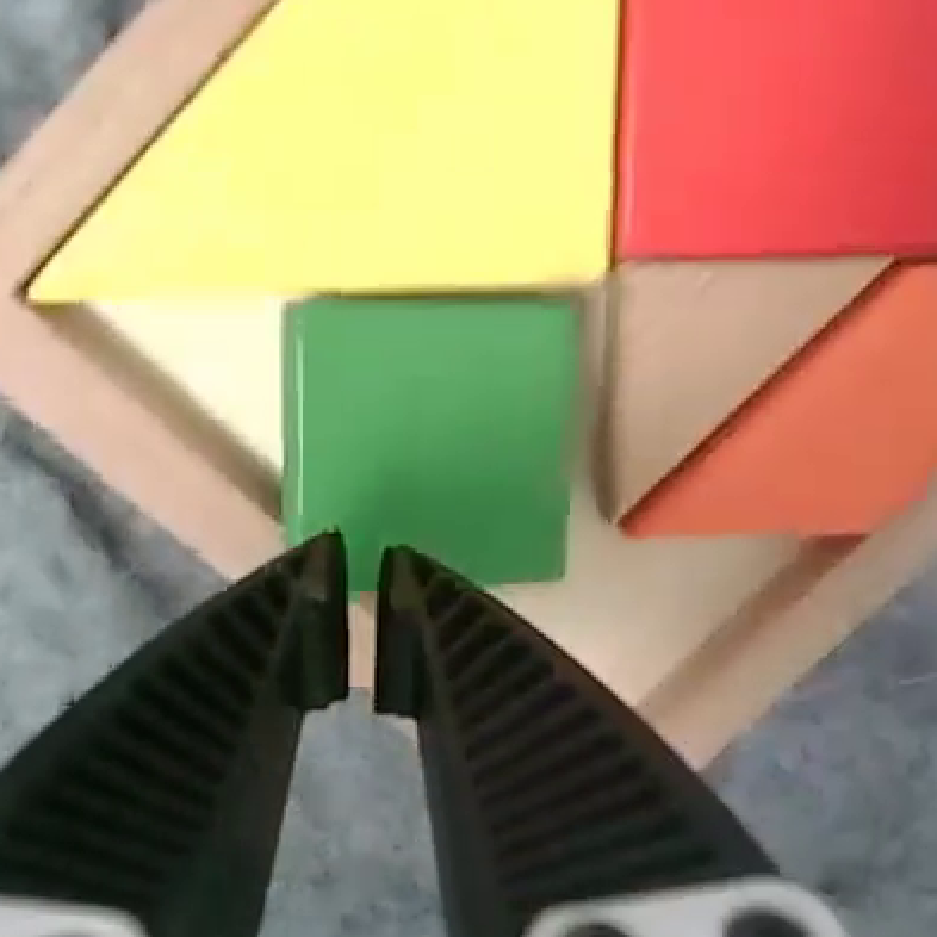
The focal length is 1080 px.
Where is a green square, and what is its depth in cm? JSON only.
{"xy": [432, 427], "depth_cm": 13.5}
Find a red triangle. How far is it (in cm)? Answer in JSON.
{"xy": [811, 58], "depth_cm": 12.6}
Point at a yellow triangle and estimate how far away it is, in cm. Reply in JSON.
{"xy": [392, 91], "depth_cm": 12.4}
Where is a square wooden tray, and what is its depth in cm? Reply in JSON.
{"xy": [60, 373], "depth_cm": 13.2}
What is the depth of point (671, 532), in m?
0.143
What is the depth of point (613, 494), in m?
0.145
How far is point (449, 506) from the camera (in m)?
0.138
